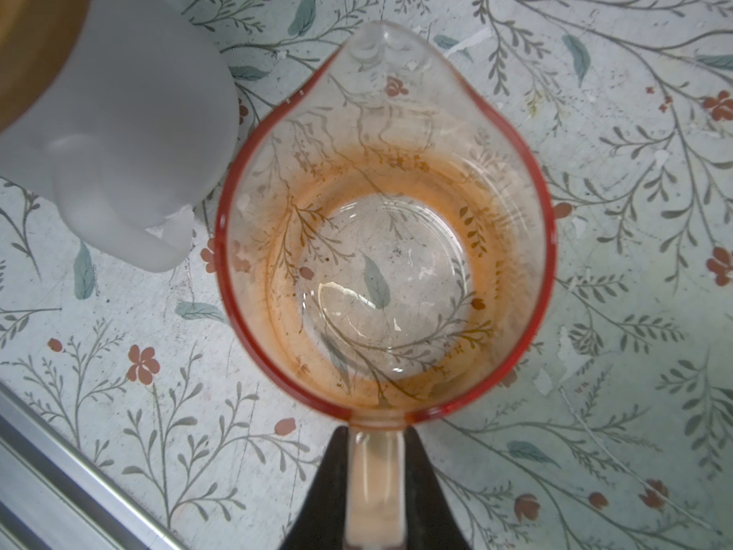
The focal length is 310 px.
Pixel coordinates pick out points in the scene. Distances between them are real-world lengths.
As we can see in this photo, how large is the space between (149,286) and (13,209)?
0.300ft

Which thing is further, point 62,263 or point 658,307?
point 62,263

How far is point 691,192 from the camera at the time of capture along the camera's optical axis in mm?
144

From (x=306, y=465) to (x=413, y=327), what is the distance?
8.1 cm

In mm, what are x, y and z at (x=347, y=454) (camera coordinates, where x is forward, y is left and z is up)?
(81, 5, -44)

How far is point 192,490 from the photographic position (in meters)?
0.156

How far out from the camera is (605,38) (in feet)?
0.503

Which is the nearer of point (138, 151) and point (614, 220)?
point (138, 151)

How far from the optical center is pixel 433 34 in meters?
0.162

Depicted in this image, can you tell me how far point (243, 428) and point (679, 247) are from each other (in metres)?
0.228

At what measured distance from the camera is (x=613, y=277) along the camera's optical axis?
14.5 centimetres

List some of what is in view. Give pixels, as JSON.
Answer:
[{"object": "orange-tinted pitcher", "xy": [540, 248]}]

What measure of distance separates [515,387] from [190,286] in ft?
0.556

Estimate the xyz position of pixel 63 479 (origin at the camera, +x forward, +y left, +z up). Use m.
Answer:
(0.162, 0.151, -0.096)

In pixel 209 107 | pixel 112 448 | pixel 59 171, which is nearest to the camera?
pixel 59 171

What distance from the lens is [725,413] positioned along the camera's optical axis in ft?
0.446

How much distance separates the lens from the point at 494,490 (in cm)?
14.3

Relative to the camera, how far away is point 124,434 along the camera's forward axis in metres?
0.161
